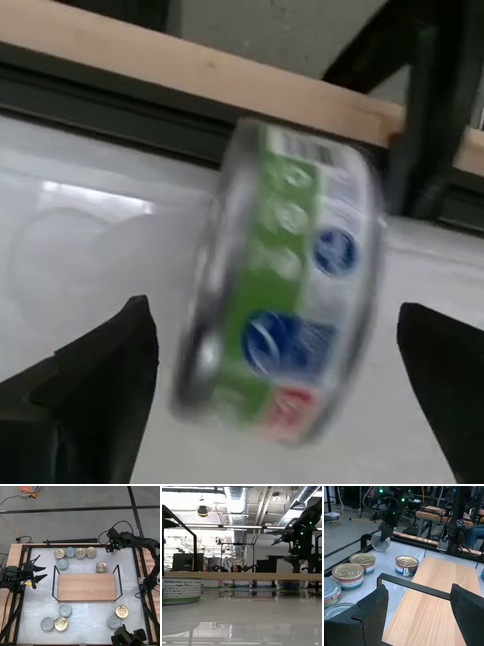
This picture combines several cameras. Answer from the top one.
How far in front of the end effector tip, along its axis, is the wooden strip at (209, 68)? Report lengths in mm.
73 millimeters ahead.
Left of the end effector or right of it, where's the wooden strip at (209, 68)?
Left, that's it.
